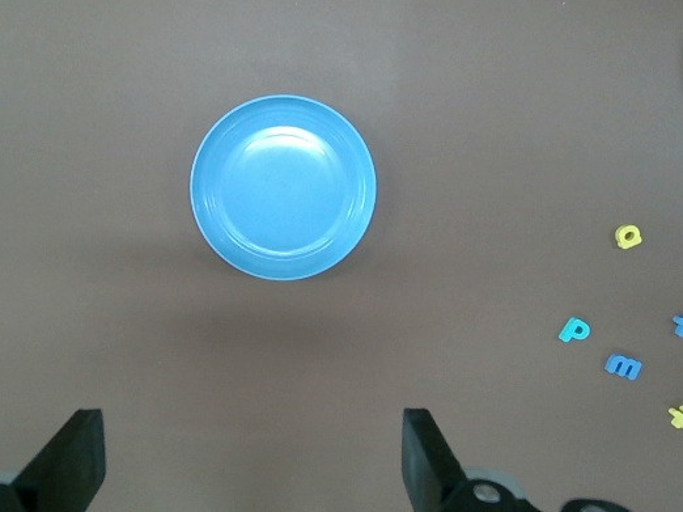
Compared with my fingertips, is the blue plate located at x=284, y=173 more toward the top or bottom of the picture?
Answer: Top
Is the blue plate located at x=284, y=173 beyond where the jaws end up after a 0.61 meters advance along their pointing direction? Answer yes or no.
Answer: No
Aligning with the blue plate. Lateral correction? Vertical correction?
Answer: Right by 0.007 meters and up by 0.087 meters
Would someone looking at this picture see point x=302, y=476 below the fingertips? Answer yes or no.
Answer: Yes
